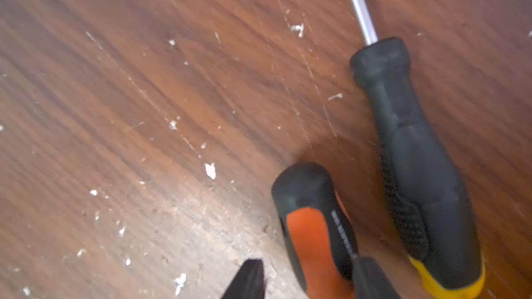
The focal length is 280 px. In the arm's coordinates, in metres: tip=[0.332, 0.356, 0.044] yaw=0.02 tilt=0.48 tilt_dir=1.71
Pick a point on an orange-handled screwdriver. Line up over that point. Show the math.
Orange-handled screwdriver: at (316, 242)
Going straight down, the gripper lands at: (297, 275)
Gap right in the picture ≈ 0.007 m
Gap up in the picture ≈ 0.011 m
Picture right, in the arm's axes = (cos(yaw), sin(yaw)) = (cos(0.02), sin(0.02)) = (1.000, 0.020)
Picture up, in the arm's axes = (-sin(yaw), cos(yaw)) = (-0.020, 1.000)
Move = gap right · picture right + gap up · picture up = 0.007 · (1.000, 0.020) + 0.011 · (-0.020, 1.000) = (0.007, 0.011) m
New position = tip + move = (0.332, 0.356) + (0.007, 0.011) = (0.339, 0.367) m
Length of the move = √(0.007² + 0.011²) = 0.013 m
Lined up before the move (within 0.02 m)? 0.013 < 0.02, so yes
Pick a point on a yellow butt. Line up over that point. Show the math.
Yellow butt: at (457, 293)
Going straight down, the gripper lands at: (297, 275)
Gap right in the picture ≈ 0.054 m
Gap up in the picture ≈ -0.004 m
Picture right, in the arm's axes = (cos(yaw), sin(yaw)) = (cos(0.02), sin(0.02)) = (1.000, 0.020)
Picture up, in the arm's axes = (-sin(yaw), cos(yaw)) = (-0.020, 1.000)
Move = gap right · picture right + gap up · picture up = 0.054 · (1.000, 0.020) + (-0.004) · (-0.020, 1.000) = (0.054, -0.003) m
New position = tip + move = (0.332, 0.356) + (0.054, -0.003) = (0.386, 0.353) m
Length of the move = √(0.054² + (-0.003)²) = 0.054 m
Lined up before the move (within 0.02 m)? 0.054 ≥ 0.02, so no
